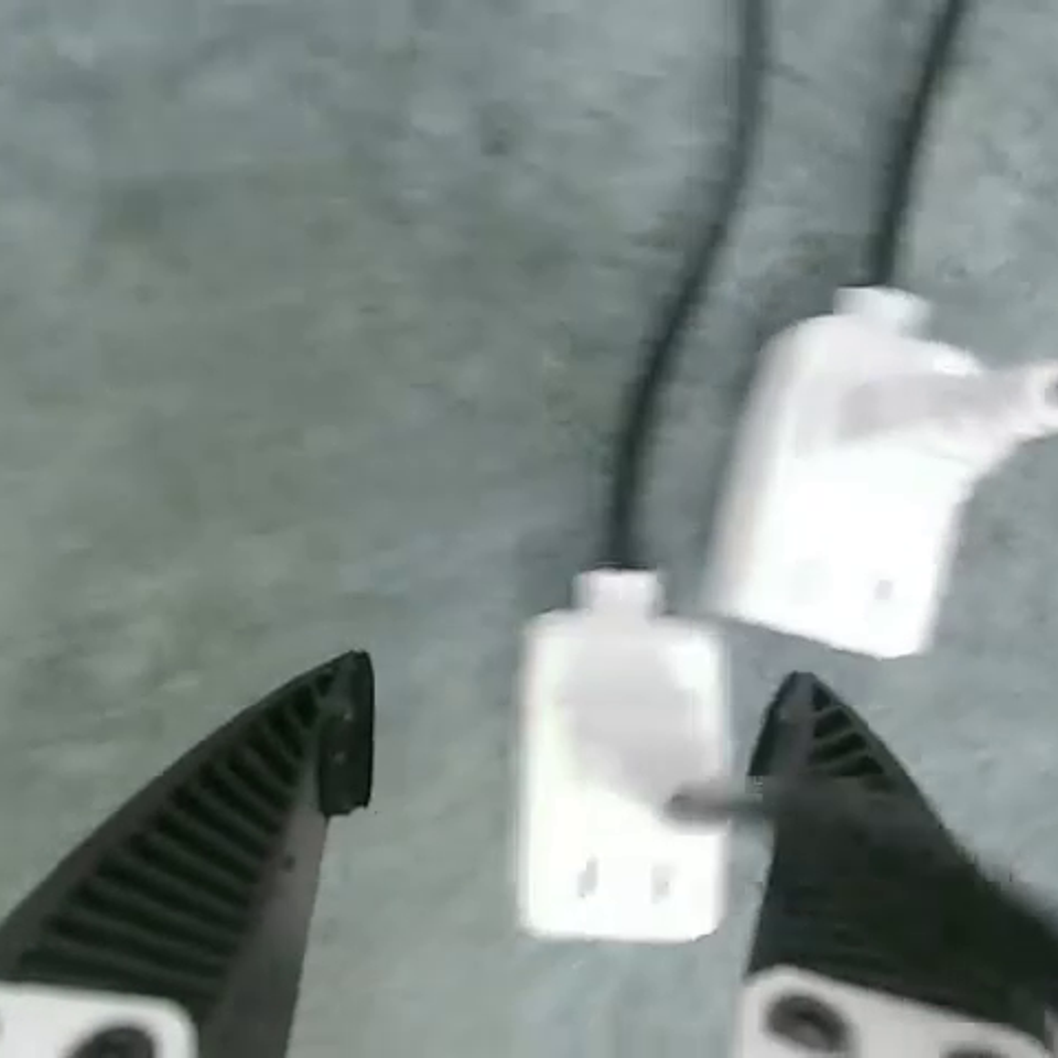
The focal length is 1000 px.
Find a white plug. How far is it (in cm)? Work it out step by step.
Location: (873, 419)
Edges: (849, 648), (945, 347)
Apparent span = √((945 − 849)² + (648 − 347)²) = 316 px
True span ≈ 5.0 cm
Depth = focal length × true span / apparent span = 1000 × 5.0 / 316 = 15.8 cm
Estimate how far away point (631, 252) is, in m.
0.170
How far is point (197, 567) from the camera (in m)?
0.166
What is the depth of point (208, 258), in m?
0.163
